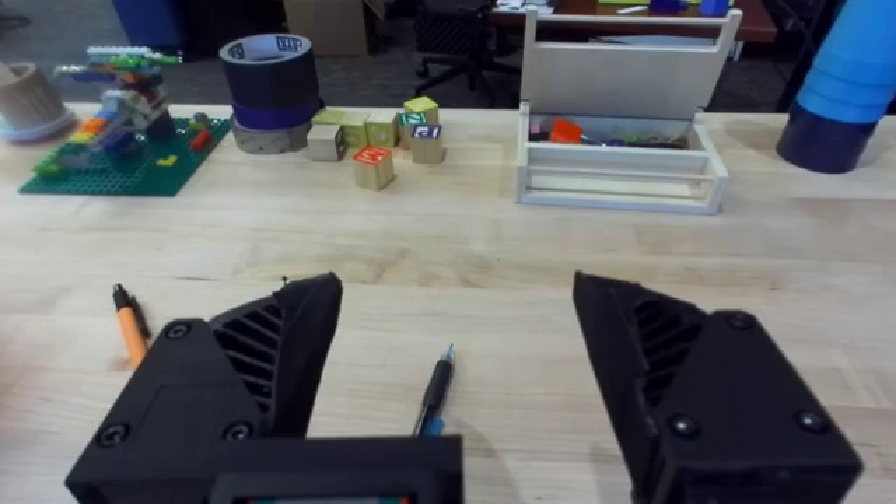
(1) Can I get the width of the grey tape roll located at (287, 81)?
Solution: Close to 8.8 cm.
(2) Report the point-to-point distance between the grey tape roll located at (287, 81) and the orange pen located at (126, 303).
Solution: roughly 26.3 cm
(3) Please tell me the depth of the grey tape roll located at (287, 81) as seen from the camera.
Solution: I'd estimate 52.2 cm.
(4) What's the z-distance of the orange pen located at (126, 303) from the camera?
Solution: I'd say 38.2 cm.
